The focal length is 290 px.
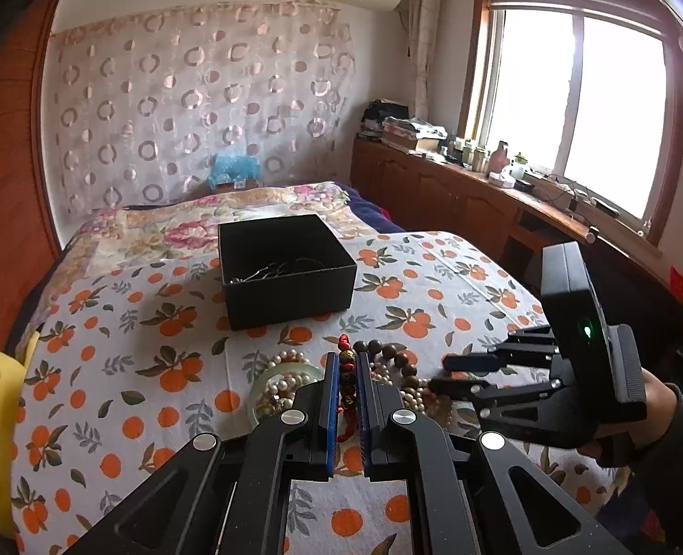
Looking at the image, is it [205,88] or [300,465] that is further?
[205,88]

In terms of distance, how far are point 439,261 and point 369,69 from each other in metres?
2.212

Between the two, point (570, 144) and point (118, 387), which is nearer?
point (118, 387)

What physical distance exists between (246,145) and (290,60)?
729 mm

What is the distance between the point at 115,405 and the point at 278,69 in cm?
216.3

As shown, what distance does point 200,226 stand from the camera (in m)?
1.078

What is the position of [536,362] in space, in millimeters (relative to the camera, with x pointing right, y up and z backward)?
(162, -69, -189)

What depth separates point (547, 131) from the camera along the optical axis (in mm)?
1295

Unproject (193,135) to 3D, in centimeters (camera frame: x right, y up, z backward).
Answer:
(-103.1, 99.9, -161.7)

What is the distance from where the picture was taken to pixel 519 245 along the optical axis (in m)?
1.307

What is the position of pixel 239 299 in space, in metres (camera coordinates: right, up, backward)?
(-0.090, -0.018, -0.241)

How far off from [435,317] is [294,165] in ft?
6.692

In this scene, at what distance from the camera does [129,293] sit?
281mm

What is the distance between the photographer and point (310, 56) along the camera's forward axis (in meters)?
1.625

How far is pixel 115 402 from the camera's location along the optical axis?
168 millimetres

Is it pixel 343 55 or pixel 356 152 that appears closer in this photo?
pixel 343 55

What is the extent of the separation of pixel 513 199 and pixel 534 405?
4.280 ft

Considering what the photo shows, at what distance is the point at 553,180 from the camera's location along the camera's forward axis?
1.251m

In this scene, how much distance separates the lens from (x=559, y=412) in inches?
4.69

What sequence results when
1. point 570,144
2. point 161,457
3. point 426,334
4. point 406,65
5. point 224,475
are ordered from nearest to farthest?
point 224,475, point 161,457, point 426,334, point 570,144, point 406,65

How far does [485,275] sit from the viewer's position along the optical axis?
0.404 metres

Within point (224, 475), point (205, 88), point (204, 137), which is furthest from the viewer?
point (204, 137)

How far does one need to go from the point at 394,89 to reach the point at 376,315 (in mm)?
2427
